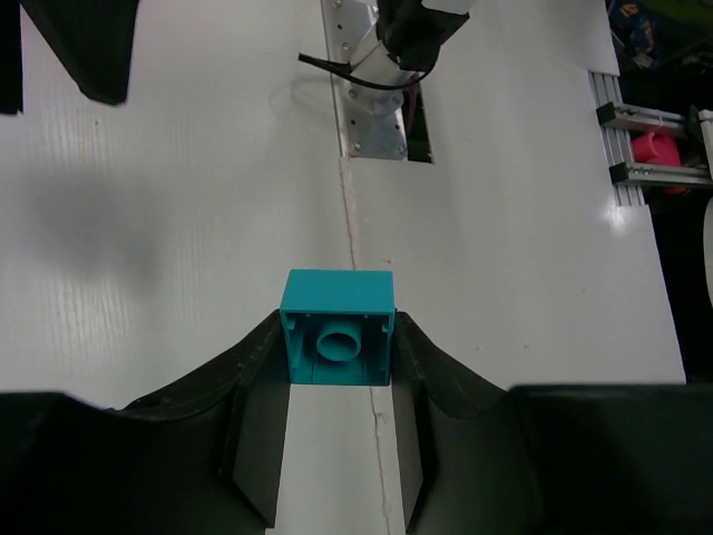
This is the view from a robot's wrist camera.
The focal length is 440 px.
**Question:** Please tell me the depth of pixel (x=94, y=197) as seen from the camera.
**Answer:** 369 millimeters.

**Question:** Let me know the depth of pixel (x=653, y=368).
**Answer:** 691 millimeters.

**Question:** Tell me if pixel (x=28, y=344) is beyond 150 millimeters from the camera. Yes or no?
**Answer:** Yes.

**Question:** Pixel (x=31, y=167) is how far from the camera?
**Answer:** 351 millimeters.

**Question:** How far off is pixel (x=199, y=319) from whoever took this picture?
**Answer:** 392 millimeters.

**Question:** Quick one: depth of pixel (x=672, y=144)?
**Answer:** 815 millimeters.

